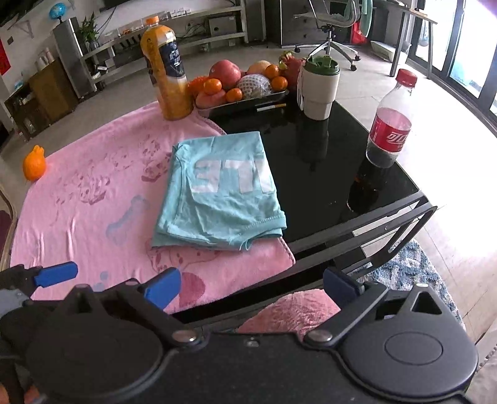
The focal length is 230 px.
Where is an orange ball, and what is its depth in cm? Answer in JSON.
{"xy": [213, 86], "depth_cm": 48.9}
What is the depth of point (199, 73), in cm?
162.9
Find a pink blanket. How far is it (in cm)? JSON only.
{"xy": [92, 211], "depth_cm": 42.1}
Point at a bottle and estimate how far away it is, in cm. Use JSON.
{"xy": [390, 128], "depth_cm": 27.4}
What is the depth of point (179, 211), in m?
0.382
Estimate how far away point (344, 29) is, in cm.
176.4
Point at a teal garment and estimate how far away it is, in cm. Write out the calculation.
Pixel: (220, 202)
Edges: (164, 201), (275, 187)
Apparent span = √((275 - 164)² + (201 - 187)²) = 112 px
True span ≈ 19.7 cm
Depth = focal length · true span / apparent span = 230 · 19.7 / 112 = 40.5 cm
